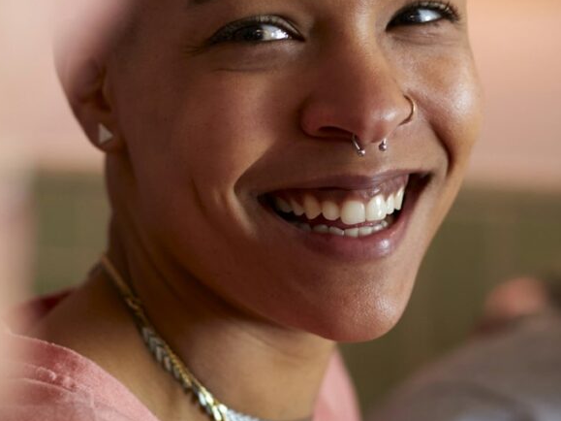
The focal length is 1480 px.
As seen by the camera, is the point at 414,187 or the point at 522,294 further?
the point at 522,294

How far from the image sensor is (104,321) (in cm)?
93

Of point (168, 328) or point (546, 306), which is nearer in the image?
point (168, 328)

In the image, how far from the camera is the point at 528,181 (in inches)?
97.5

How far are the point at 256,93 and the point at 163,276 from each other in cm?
16

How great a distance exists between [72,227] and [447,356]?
0.80m

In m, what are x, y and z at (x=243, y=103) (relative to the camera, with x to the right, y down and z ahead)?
(-0.02, -0.06, 0.82)

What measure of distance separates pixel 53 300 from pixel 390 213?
0.30 meters

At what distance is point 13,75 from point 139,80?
2.03ft

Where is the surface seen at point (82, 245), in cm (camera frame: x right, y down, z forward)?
(-32, 6, 238)

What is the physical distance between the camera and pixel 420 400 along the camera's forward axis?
1665mm

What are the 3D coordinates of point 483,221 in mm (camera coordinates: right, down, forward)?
(339, 19, 2448)

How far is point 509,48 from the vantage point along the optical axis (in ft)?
9.37

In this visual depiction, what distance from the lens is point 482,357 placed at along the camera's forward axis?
5.65 feet

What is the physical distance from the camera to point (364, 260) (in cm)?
84

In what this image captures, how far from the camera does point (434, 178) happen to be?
88cm

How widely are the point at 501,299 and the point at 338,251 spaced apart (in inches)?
61.8

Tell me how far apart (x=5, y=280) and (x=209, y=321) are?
2.18 ft

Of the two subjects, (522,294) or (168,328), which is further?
(522,294)

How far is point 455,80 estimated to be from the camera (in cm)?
86

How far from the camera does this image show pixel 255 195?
833 millimetres
